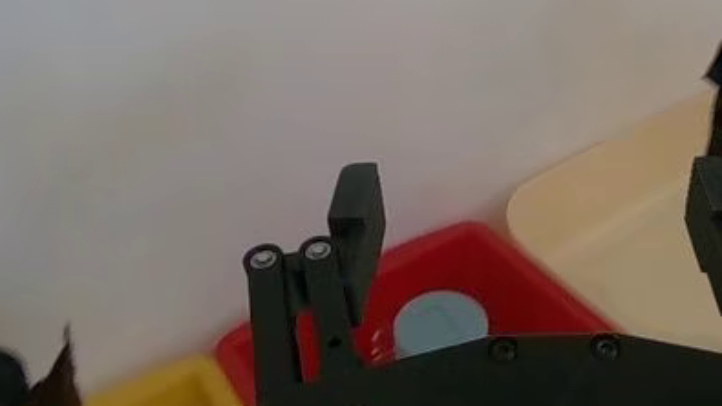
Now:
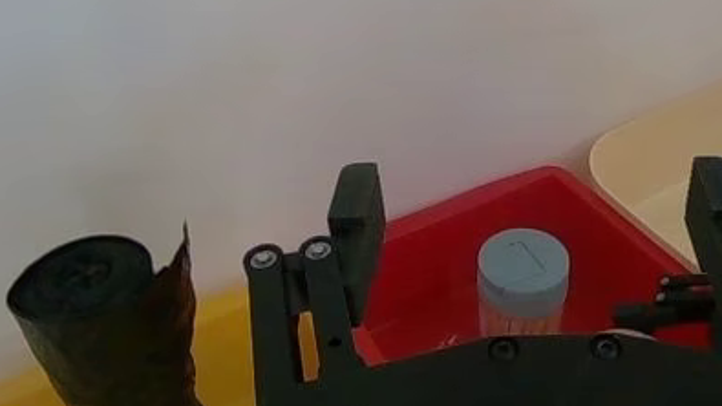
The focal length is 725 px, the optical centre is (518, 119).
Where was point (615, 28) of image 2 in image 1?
[524, 81]
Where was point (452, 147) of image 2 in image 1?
hidden
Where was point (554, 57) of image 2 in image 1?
[464, 114]
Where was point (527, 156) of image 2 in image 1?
[442, 214]
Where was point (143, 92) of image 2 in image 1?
[20, 181]
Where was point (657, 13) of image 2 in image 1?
[565, 64]
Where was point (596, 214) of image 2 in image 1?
[514, 271]
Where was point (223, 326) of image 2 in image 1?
out of view
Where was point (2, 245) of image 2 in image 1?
out of view
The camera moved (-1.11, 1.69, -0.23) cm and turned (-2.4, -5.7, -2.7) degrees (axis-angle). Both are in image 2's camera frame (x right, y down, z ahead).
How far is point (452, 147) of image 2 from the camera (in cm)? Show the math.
Match in image 1: hidden, so can't triangulate
Depth by eye: about 45.3 cm
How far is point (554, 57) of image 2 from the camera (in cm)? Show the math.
Match in image 1: (464, 114)
Lens distortion: small
Without the rotation = (464, 114) rotated by (2.4, 5.7, 2.7) degrees = (537, 83)
Disparity in y = 83 - 57 = 26 px
Pixels from centre = 83 - 119 = -36 px
Depth = (focal length * move down - pixels from centre * move ahead) / disparity = (725 * 1.69 - (-36) * (-0.23)) / 26 = (1225.25 - 8.28) / 26 = 1216.97 / 26 = 46.8 cm
